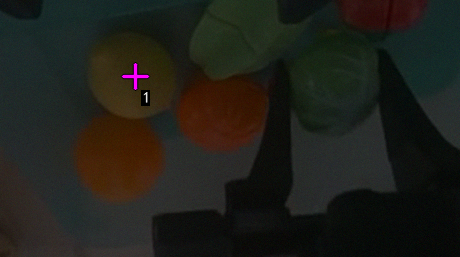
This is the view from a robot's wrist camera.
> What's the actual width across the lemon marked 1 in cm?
4.4 centimetres
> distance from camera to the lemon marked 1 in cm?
29.4 centimetres
